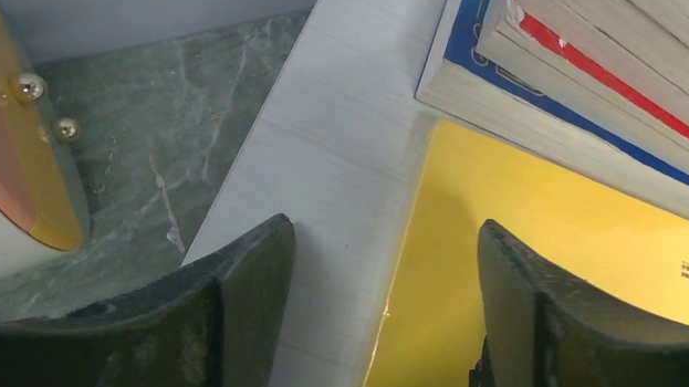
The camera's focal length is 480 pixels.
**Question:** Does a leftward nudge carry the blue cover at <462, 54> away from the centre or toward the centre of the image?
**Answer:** toward the centre

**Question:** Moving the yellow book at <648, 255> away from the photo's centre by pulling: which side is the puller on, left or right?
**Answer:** right

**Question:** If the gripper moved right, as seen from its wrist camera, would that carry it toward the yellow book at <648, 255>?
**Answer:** yes

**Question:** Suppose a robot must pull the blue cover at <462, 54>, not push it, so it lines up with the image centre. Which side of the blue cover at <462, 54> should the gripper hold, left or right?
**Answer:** left

